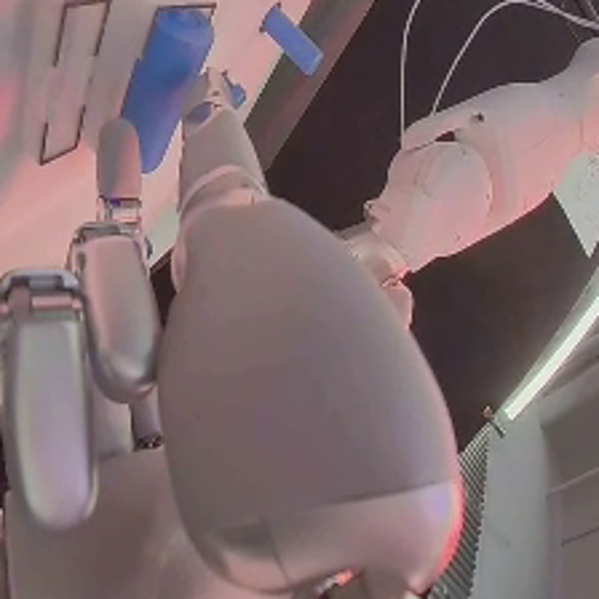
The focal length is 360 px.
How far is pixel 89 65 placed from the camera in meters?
0.092

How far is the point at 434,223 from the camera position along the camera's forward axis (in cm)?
32.1

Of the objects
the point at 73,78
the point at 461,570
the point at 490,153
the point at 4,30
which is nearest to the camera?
the point at 4,30

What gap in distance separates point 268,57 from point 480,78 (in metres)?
0.577

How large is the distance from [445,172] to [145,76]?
0.268 metres

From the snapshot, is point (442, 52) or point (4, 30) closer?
point (4, 30)

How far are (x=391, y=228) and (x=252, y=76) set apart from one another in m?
0.169

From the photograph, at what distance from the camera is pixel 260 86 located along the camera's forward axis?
1.076 ft

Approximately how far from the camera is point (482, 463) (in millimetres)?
1914

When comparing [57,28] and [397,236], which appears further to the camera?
[397,236]

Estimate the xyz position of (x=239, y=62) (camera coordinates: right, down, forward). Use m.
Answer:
(-0.037, -0.134, 0.232)

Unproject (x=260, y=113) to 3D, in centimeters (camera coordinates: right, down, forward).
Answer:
(-4.2, -17.9, 41.6)

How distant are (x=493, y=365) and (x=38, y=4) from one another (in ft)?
4.154

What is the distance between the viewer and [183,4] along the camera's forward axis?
0.107 m

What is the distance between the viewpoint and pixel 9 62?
0.073 metres

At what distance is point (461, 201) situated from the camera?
309 millimetres

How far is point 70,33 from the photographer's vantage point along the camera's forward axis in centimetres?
7.7

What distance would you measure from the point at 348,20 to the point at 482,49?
0.314 meters

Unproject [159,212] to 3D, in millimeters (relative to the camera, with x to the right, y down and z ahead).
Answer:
(-123, -61, 300)

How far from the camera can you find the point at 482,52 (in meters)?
0.630

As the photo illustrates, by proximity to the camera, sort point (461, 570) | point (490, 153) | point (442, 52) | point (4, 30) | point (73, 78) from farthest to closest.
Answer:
1. point (461, 570)
2. point (442, 52)
3. point (490, 153)
4. point (73, 78)
5. point (4, 30)

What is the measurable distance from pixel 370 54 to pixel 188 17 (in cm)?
68.5
